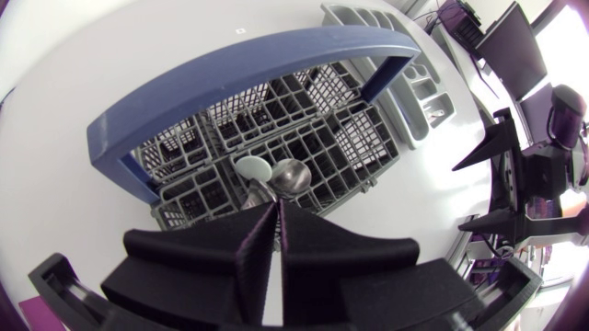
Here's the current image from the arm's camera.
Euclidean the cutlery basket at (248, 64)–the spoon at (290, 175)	8.7 centimetres
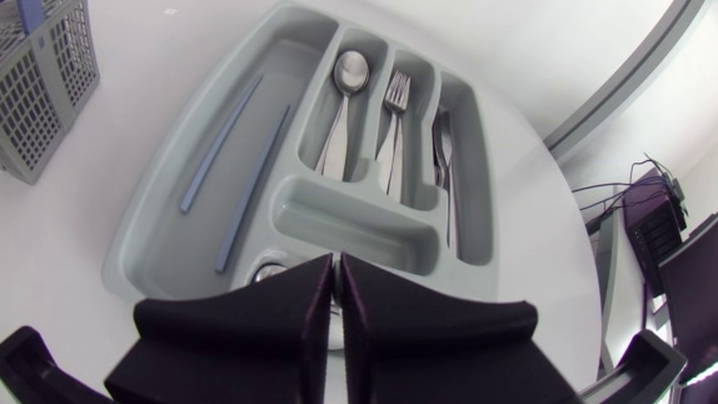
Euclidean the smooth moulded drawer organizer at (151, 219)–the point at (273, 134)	13.4 centimetres
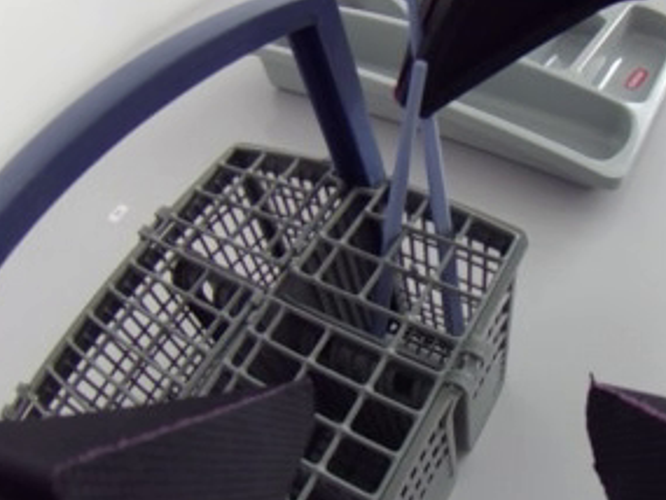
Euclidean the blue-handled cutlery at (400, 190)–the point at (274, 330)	6.6 centimetres
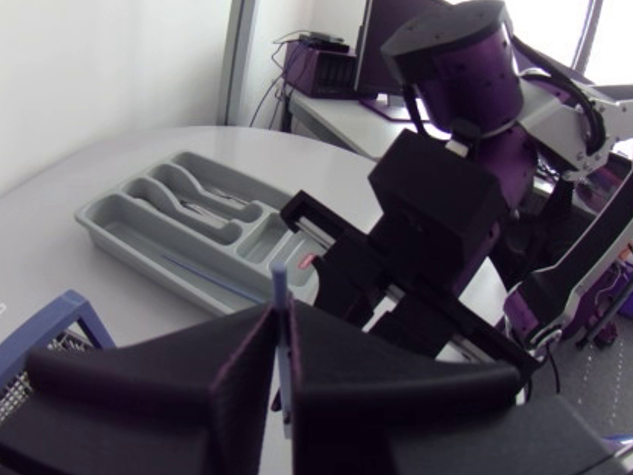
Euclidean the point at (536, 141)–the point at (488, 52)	6.3 centimetres
